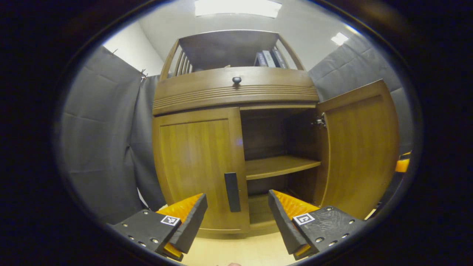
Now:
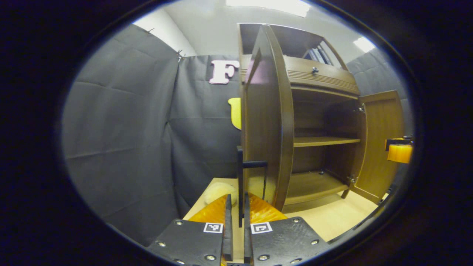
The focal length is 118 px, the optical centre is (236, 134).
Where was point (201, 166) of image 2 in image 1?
hidden
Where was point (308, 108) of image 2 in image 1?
[255, 126]
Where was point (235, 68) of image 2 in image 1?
hidden
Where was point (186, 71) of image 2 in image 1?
[146, 93]
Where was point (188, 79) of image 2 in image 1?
[147, 101]
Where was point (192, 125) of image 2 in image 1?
[149, 148]
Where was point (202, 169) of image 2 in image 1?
hidden
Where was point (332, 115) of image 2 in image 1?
[288, 130]
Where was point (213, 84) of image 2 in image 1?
hidden
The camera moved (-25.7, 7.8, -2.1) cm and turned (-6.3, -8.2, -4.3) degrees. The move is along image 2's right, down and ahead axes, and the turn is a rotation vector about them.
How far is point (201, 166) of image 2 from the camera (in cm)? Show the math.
In image 1: hidden, so can't triangulate
Depth by eye ≈ 96.2 cm
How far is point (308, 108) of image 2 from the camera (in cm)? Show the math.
In image 1: (255, 126)
Lens distortion: too large to triangulate
Depth by eye ≈ 65.2 cm
